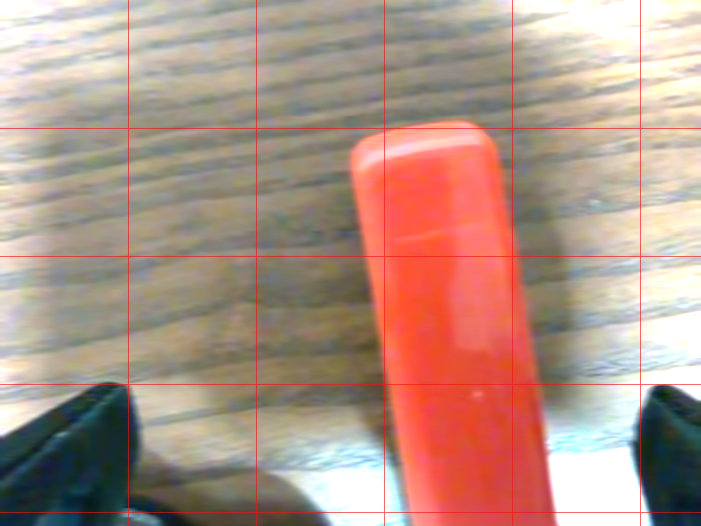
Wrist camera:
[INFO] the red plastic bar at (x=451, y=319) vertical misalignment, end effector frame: up 2.7cm
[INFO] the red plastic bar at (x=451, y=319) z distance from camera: 7.5cm
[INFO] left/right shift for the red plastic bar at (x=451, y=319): right 1.0cm
